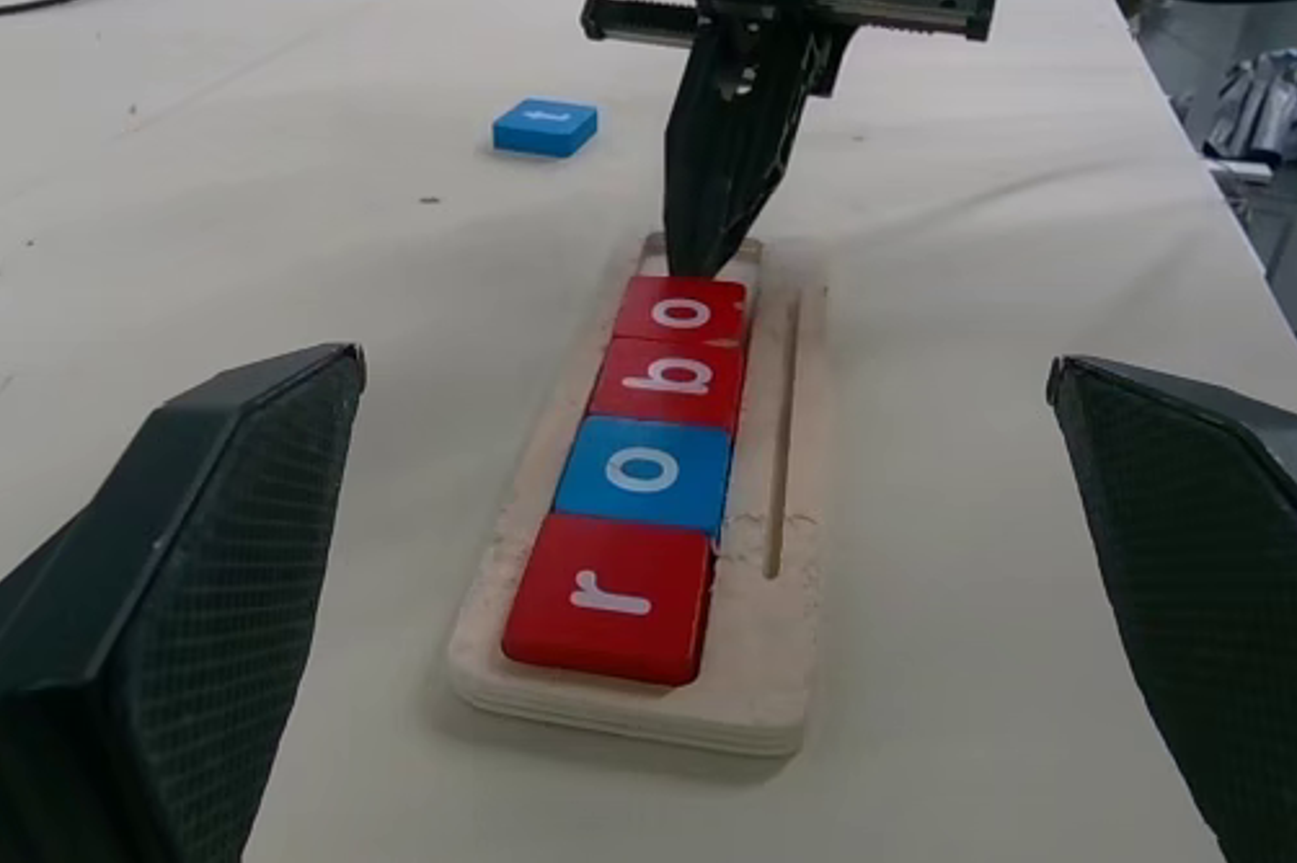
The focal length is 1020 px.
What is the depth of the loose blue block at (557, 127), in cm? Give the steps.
Actual size ≈ 4.2 cm
Edge pixels: (492, 127), (595, 127)
Apparent size = 595 − 492 = 103 px
Depth = focal length × actual size ÷ apparent size = 1020 × 4.2 ÷ 103 = 41.6 cm
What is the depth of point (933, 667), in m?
0.191
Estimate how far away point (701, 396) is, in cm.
24.5
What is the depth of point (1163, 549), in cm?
8.3
